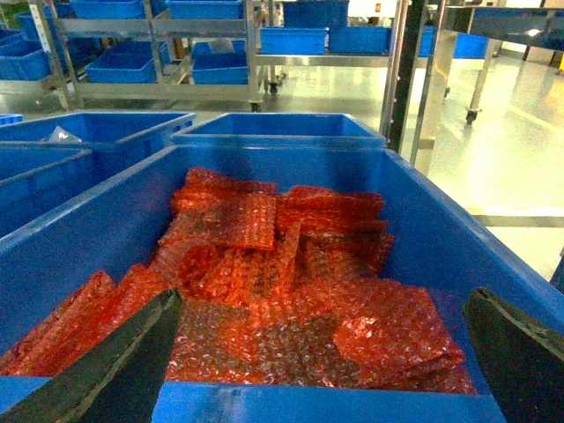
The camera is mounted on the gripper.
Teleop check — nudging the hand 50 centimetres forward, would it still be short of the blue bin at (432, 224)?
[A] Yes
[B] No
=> B
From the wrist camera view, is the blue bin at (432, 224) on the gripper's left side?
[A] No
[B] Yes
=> A
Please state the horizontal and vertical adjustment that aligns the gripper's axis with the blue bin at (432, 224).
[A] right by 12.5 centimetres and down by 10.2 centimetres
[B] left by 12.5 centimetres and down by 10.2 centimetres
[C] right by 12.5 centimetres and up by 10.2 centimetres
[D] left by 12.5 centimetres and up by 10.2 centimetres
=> A
